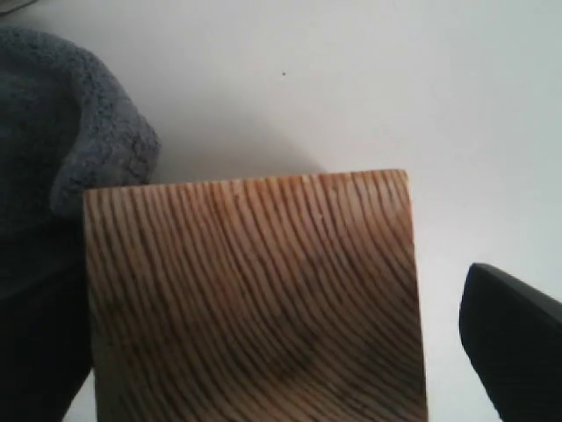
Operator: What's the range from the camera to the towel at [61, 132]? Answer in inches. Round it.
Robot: 6 inches.
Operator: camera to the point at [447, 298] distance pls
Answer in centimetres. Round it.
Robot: 20 centimetres.
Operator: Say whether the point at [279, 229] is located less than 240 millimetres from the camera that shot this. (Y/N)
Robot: Y.
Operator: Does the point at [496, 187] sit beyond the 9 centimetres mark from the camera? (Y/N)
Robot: Y.
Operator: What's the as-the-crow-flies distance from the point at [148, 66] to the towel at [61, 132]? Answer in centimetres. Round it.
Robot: 5 centimetres.
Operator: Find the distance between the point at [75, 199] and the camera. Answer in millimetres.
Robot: 120 millimetres.
